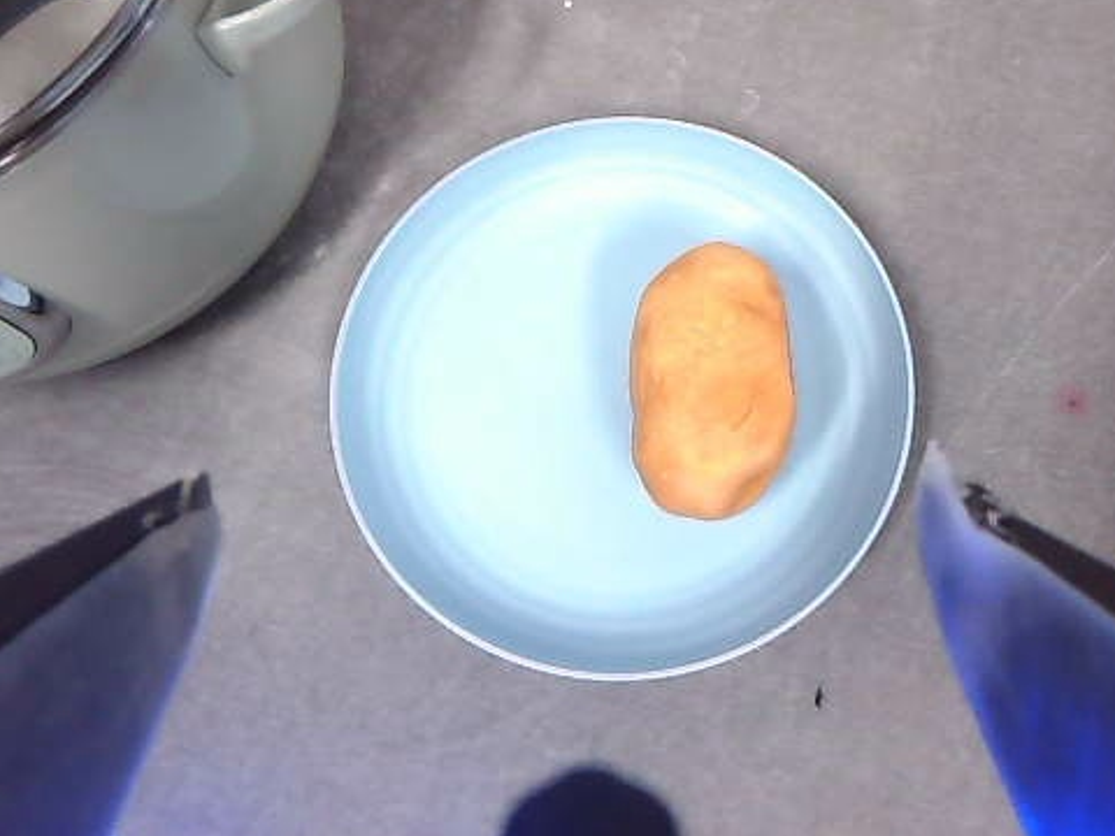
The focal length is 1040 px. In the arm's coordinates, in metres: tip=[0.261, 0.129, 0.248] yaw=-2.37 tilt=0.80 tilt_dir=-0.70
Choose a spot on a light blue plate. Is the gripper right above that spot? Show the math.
Light blue plate: pixel (495, 493)
Going straight down, the gripper lands at: (634, 665)
Error right in the image ≈ -0.048 m
Error up in the image ≈ 0.059 m
Image right, in the arm's axes = (cos(yaw), sin(yaw)) = (cos(-2.37), sin(-2.37)) = (-0.717, -0.697)
Image up, in the arm's axes = (-sin(yaw), cos(yaw)) = (0.697, -0.717)
Move = error right × image right + error up × image up = -0.048 × (-0.717, -0.697) + 0.059 × (0.697, -0.717) = (0.076, -0.009) m
Target = tip + move = (0.261, 0.129) + (0.076, -0.009) = (0.337, 0.120) m
Length of the move = √(0.076² + (-0.009)²) = 0.077 m
Lined up (within 0.02 m)? 0.077 ≥ 0.02, so no
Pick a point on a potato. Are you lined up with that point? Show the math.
Potato: pixel (711, 358)
Going straight down, the gripper lands at: (634, 665)
Error right in the image ≈ 0.026 m
Error up in the image ≈ 0.086 m
Image right, in the arm's axes = (cos(yaw), sin(yaw)) = (cos(-2.37), sin(-2.37)) = (-0.717, -0.697)
Image up, in the arm's axes = (-sin(yaw), cos(yaw)) = (0.697, -0.717)
Move = error right × image right + error up × image up = 0.026 × (-0.717, -0.697) + 0.086 × (0.697, -0.717) = (0.041, -0.080) m
Target = tip + move = (0.261, 0.129) + (0.041, -0.080) = (0.302, 0.049) m
Length of the move = √(0.041² + (-0.080)²) = 0.090 m
Lined up (within 0.02 m)? 0.090 ≥ 0.02, so no
